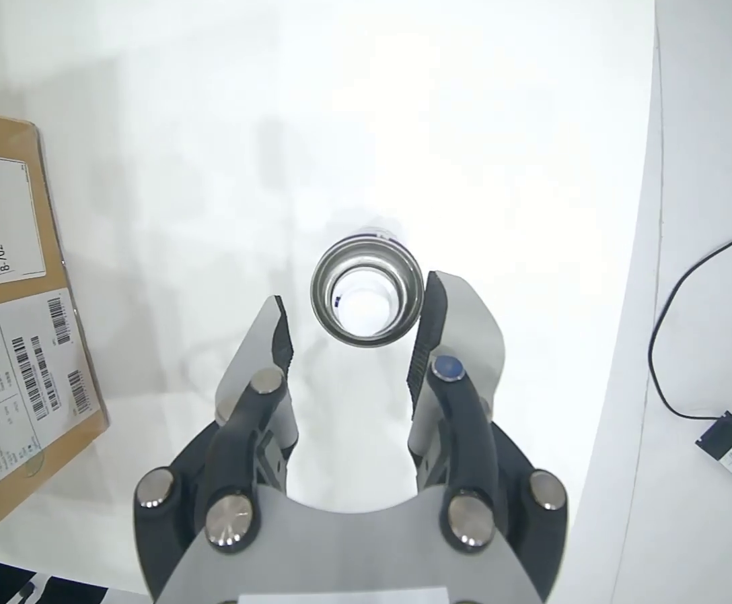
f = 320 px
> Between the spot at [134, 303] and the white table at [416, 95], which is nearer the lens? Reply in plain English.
It's the white table at [416, 95].
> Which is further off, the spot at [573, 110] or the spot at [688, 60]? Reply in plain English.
The spot at [688, 60] is farther.
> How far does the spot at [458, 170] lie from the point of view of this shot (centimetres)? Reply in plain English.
Maybe 19.7 centimeters.
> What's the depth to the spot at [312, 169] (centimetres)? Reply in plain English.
Roughly 20.1 centimeters from the viewpoint.
